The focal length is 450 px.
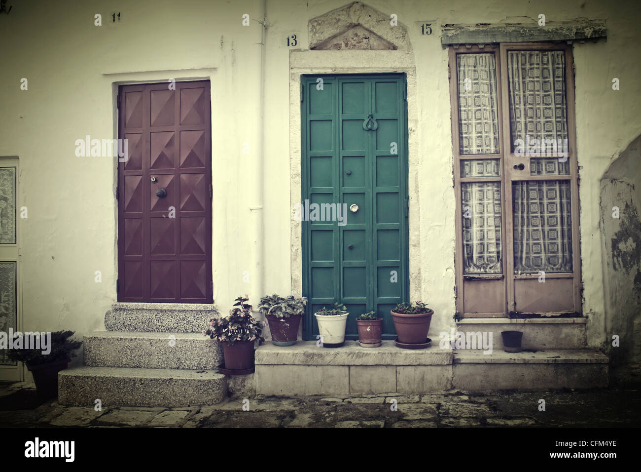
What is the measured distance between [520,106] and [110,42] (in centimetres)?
469

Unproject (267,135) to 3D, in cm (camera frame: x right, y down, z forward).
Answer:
(-60, -113, 500)

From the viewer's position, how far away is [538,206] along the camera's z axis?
4.87 m

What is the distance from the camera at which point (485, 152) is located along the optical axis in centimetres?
491

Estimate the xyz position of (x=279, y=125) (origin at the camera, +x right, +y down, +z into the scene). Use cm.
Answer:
(-46, -124, 499)

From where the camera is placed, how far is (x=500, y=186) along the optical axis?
16.1 feet

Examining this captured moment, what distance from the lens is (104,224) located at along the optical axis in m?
5.14

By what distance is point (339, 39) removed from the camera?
5.05 meters

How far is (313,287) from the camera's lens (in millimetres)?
5027

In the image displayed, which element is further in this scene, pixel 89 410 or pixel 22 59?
pixel 22 59

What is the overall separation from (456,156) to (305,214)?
1781 millimetres

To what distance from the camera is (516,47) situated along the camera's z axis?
4.87 meters

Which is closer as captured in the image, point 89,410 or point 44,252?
point 89,410

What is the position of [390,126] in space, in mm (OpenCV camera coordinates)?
(788, -1224, 4988)

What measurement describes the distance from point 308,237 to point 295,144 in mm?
1045

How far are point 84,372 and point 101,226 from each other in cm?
162

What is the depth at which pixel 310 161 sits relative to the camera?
5031 mm

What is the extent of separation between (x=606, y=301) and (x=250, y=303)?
3.82m

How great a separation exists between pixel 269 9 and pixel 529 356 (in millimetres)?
4658

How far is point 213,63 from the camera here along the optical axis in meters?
4.96
